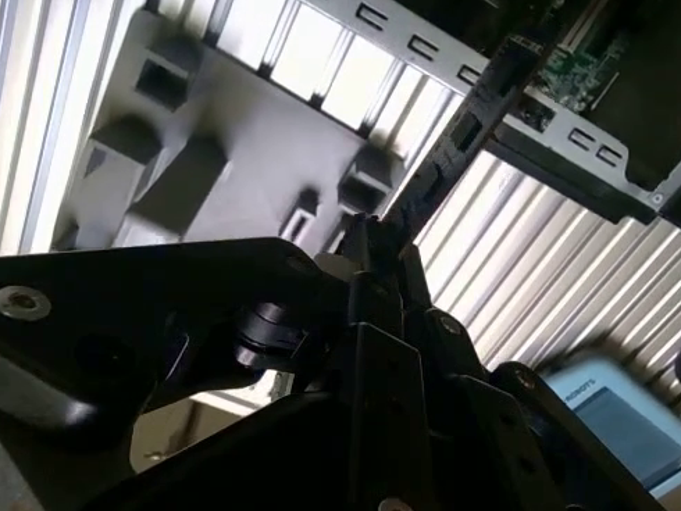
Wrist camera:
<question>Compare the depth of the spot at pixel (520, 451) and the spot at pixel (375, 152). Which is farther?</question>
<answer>the spot at pixel (375, 152)</answer>
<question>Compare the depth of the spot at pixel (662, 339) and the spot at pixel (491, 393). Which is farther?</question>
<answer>the spot at pixel (662, 339)</answer>
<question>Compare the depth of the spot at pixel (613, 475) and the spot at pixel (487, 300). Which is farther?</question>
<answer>the spot at pixel (487, 300)</answer>
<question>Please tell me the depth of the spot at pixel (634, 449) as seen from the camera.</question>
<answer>50.8 cm</answer>
